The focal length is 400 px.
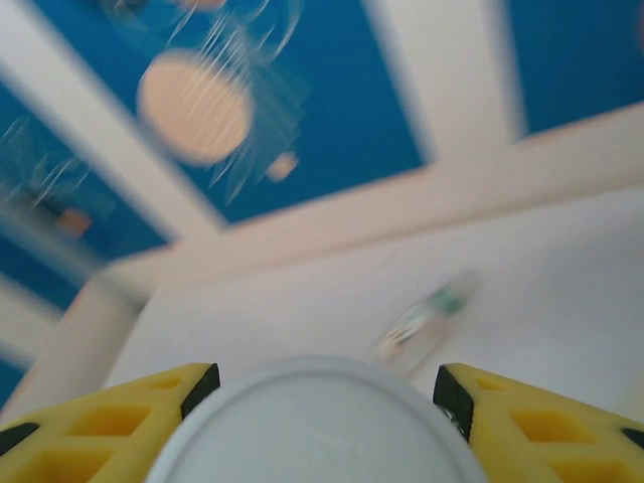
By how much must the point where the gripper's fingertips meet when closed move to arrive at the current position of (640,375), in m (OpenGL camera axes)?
(0.345, -0.111, -0.329)

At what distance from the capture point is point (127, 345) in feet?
2.969

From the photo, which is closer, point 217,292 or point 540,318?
point 540,318

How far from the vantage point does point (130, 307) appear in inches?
39.58

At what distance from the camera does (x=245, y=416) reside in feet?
0.261

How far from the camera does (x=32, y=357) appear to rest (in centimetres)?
79.2

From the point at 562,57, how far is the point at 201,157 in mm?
535

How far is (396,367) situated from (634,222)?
1.262 feet

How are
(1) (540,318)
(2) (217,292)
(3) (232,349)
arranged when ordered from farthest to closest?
(2) (217,292), (3) (232,349), (1) (540,318)

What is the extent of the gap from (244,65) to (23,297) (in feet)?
2.202

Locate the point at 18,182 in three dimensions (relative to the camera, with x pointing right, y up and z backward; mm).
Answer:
(-591, 116, -767)

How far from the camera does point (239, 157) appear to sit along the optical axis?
652 millimetres

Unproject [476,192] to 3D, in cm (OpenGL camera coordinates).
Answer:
(25.4, 7.9, -63.9)

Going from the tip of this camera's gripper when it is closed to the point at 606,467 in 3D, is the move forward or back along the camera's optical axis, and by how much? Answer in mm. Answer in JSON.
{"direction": "back", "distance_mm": 36}

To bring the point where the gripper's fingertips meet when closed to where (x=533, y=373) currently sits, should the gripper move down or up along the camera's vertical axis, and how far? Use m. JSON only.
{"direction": "down", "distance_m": 0.126}

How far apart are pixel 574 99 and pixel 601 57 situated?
0.176 feet

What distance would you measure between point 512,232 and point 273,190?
15.80 inches

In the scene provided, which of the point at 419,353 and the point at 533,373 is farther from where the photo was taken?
the point at 419,353

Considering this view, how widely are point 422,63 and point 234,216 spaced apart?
42.7 cm

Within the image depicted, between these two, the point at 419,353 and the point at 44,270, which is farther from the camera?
the point at 44,270

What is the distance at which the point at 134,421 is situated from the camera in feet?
0.222

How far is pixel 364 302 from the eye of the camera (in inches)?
26.23

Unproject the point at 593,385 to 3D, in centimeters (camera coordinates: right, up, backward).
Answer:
(30.5, -16.1, -43.7)

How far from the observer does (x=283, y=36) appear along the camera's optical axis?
0.502 meters

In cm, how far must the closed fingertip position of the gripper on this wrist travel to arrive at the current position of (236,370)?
65.0

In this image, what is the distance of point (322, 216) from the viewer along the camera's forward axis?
72.6 centimetres

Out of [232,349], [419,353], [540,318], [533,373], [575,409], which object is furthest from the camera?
[232,349]
